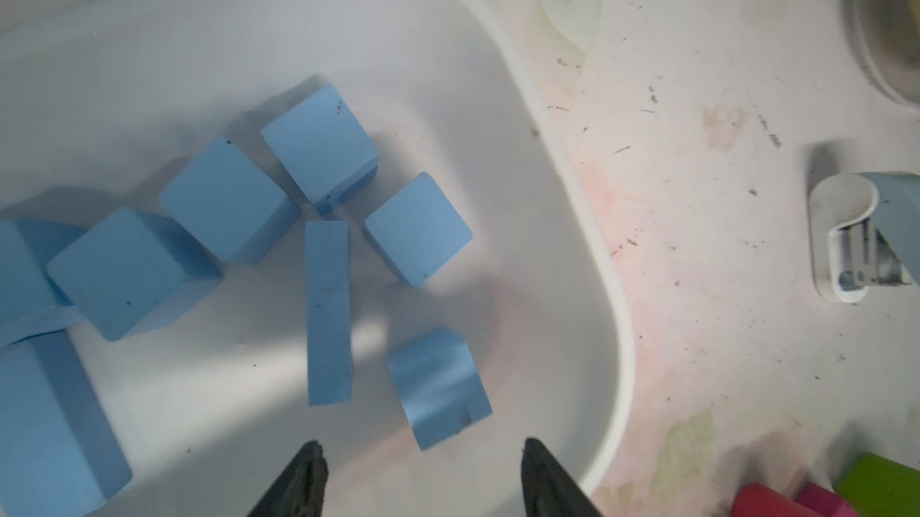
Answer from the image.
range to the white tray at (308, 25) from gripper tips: 12.5 cm.
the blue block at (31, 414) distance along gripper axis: 1.7 cm.
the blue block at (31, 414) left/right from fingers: 13.2 cm to the left.
